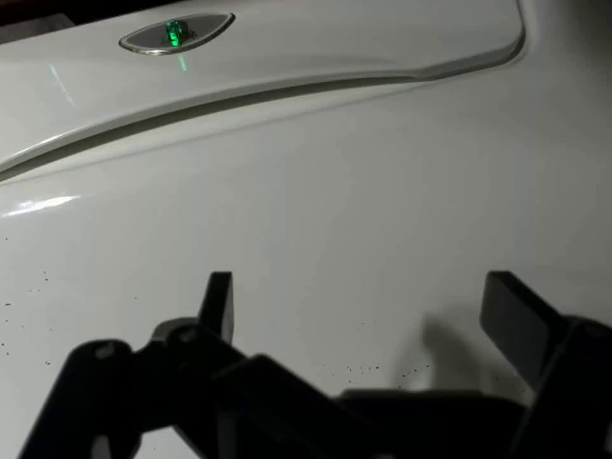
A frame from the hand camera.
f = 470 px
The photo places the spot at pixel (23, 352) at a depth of 32.9 centimeters.
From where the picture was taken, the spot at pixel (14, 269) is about 32.5 centimeters away.
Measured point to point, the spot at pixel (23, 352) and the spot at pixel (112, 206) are 12.7 centimeters apart.
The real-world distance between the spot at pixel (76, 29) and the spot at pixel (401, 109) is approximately 24.1 centimeters.
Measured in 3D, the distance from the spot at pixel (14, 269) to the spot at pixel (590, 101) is 43.7 centimeters.
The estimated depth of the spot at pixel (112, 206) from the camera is 32.9 centimeters.
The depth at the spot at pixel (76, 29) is 32.5 centimeters.
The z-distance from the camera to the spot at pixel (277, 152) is 33.9 centimeters.
